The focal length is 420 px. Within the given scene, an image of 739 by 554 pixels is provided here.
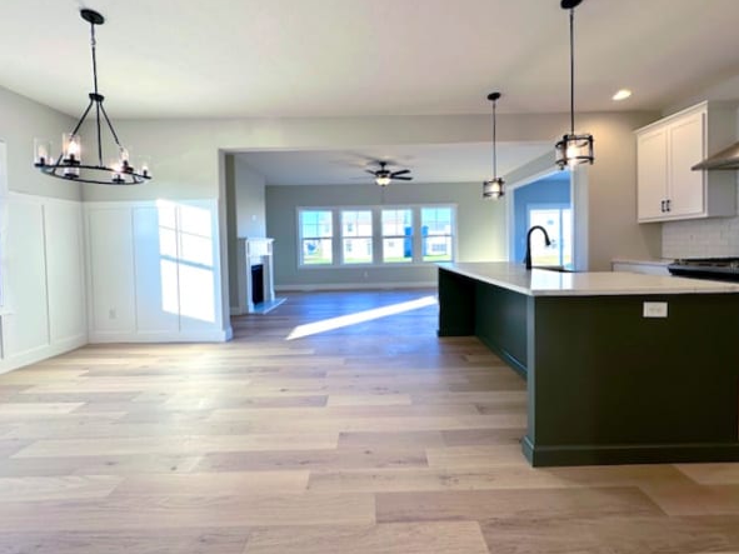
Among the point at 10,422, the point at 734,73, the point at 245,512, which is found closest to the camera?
the point at 245,512

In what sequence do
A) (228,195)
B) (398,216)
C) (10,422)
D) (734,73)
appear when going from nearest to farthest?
(10,422) → (734,73) → (228,195) → (398,216)

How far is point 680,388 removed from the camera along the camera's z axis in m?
2.11

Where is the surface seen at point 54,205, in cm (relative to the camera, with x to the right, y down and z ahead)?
(-346, -78, 468)

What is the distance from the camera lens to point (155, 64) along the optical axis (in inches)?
141

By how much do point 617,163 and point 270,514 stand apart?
17.0ft

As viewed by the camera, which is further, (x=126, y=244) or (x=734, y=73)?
(x=126, y=244)

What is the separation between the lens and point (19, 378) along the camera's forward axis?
386 centimetres

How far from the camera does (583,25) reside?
300 cm

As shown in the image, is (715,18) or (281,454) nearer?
(281,454)

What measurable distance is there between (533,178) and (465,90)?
3.85m

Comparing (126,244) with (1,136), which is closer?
(1,136)

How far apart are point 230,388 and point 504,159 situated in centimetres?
639

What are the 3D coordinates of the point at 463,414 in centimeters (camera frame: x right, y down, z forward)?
(63, 92, 281)

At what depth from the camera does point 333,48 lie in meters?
3.32

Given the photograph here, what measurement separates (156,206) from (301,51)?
2839mm

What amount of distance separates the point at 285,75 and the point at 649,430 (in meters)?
3.82

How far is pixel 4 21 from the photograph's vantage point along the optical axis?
2.89 m

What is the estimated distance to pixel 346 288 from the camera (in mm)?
11040

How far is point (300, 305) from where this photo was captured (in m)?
8.26

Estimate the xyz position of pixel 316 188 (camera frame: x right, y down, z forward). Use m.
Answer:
(-1.36, -2.30, 10.95)

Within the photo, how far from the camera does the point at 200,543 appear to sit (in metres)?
1.64

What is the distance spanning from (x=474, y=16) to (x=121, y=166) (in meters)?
2.73
